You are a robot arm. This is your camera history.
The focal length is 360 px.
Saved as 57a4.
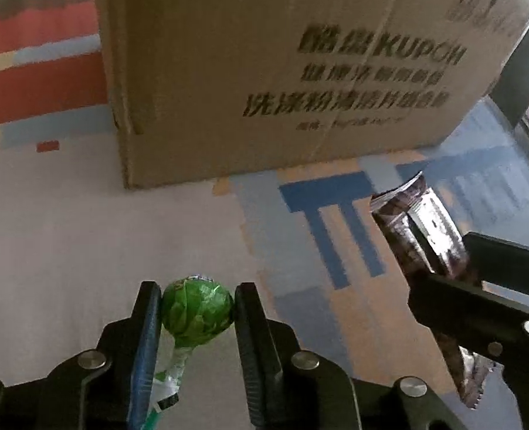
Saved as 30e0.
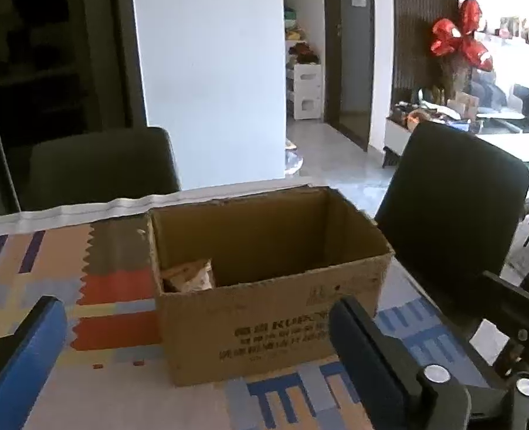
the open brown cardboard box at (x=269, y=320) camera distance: 0.330 metres
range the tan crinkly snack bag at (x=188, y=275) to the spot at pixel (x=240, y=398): 0.162 metres
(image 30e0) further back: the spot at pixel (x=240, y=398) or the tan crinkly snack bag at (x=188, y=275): the tan crinkly snack bag at (x=188, y=275)
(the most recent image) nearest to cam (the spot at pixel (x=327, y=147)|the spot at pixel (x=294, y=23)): the spot at pixel (x=327, y=147)
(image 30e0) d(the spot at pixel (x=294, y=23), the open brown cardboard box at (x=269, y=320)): 4.111 metres
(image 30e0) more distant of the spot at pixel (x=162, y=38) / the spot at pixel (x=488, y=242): the spot at pixel (x=162, y=38)
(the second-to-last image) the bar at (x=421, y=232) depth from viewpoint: 0.122 metres
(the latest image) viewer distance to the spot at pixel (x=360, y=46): 3.085 metres
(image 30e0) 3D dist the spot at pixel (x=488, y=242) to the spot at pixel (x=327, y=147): 2.467 metres
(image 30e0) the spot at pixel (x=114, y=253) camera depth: 0.563 metres
